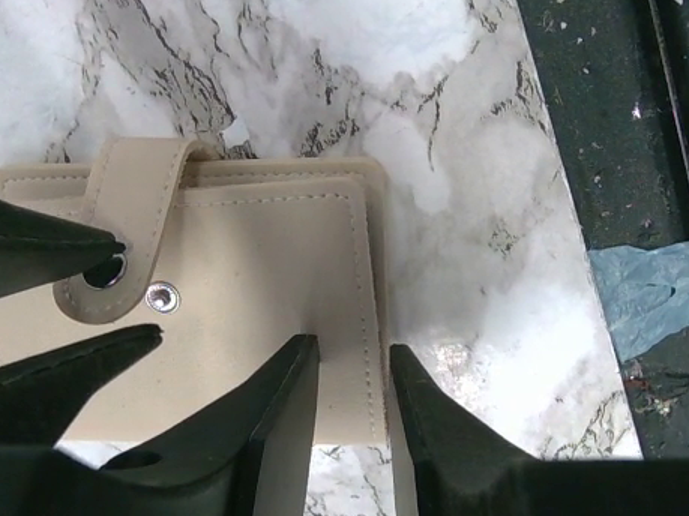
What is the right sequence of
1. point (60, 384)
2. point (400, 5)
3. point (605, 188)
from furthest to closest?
point (605, 188)
point (400, 5)
point (60, 384)

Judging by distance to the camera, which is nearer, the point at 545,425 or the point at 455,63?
the point at 455,63

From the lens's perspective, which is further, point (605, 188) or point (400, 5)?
point (605, 188)

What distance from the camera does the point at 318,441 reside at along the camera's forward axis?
0.521 ft

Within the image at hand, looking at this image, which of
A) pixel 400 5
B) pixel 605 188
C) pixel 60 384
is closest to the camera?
pixel 60 384

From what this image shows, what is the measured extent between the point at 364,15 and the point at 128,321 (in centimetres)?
9.5

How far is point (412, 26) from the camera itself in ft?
0.442

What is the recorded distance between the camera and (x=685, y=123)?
0.450 ft

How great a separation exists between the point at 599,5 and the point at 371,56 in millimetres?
56

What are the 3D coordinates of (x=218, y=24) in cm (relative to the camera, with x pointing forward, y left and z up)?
(14.2, 2.9, 5.5)

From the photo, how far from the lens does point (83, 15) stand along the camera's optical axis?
0.146 meters

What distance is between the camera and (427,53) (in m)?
0.136

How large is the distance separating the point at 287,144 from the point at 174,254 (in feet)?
0.126

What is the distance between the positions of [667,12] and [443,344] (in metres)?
0.095

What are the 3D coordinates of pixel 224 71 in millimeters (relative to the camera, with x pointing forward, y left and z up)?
(145, 29, 45)

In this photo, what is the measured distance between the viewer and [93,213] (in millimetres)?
134

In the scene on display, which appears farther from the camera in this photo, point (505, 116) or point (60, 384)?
point (505, 116)

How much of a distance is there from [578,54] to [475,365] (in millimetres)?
84

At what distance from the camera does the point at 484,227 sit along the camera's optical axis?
14.7 cm

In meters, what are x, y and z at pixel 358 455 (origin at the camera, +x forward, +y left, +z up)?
(0.175, -0.004, -0.060)

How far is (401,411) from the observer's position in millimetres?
97

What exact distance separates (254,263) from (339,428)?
0.167ft

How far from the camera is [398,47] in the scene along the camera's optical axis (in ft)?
0.449
